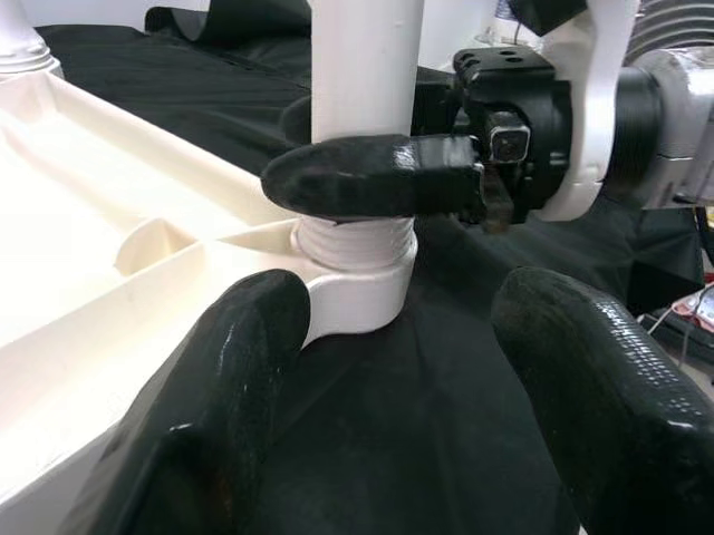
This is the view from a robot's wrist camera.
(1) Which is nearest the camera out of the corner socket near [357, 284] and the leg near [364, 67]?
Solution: the leg
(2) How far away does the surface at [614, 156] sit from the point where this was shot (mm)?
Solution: 153 mm
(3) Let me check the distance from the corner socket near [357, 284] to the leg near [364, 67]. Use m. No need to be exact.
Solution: 0.07 m
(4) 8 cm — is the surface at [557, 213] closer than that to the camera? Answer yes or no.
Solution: no
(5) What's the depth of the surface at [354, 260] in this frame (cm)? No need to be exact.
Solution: 16 cm
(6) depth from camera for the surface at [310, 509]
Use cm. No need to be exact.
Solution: 13 cm
